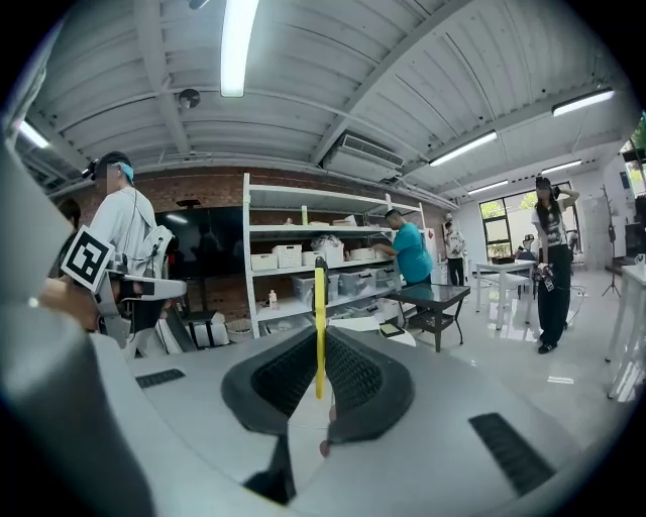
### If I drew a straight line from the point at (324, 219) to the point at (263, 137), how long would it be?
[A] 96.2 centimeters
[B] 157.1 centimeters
[B] 157.1 centimeters

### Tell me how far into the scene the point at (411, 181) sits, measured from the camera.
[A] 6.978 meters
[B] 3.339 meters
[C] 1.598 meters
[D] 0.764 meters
[B] 3.339 meters

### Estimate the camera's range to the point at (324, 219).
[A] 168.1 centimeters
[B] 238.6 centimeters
[B] 238.6 centimeters

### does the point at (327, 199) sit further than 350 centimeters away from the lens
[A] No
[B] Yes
[A] No

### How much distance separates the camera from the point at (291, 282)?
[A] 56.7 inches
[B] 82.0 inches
[B] 82.0 inches

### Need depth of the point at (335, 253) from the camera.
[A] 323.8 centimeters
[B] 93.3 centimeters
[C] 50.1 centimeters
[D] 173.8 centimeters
[D] 173.8 centimeters

